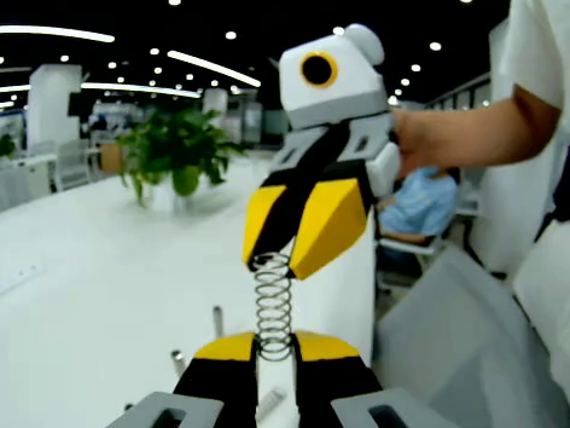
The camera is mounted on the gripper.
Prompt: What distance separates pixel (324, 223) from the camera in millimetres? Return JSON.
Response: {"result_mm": 99}

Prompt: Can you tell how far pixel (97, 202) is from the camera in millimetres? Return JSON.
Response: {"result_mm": 704}

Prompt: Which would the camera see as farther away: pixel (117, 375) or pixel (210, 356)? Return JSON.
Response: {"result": "pixel (117, 375)"}

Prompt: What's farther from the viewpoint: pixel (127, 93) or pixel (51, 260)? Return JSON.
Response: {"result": "pixel (127, 93)"}

